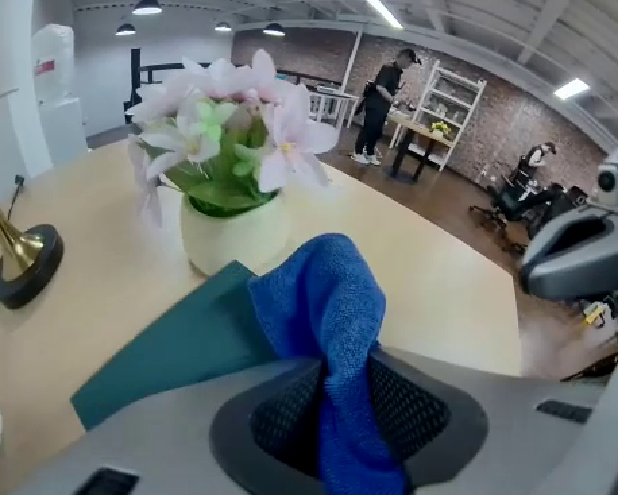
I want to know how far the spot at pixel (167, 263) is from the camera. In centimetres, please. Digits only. 22.4
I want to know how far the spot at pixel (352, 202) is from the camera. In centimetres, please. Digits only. 38.8
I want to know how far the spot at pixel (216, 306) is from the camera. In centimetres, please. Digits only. 13.0
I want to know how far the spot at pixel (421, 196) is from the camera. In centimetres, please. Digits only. 232.8
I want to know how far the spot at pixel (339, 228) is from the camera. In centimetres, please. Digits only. 32.3
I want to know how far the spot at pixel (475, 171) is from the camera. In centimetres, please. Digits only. 322.4
